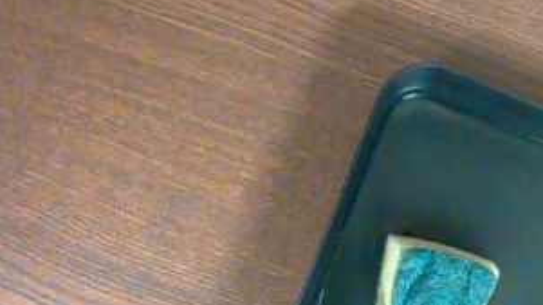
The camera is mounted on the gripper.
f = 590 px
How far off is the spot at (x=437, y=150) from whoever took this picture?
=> That's 30.3 cm.
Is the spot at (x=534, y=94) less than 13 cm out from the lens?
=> No
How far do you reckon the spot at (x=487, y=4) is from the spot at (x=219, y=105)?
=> Close to 15.9 cm.
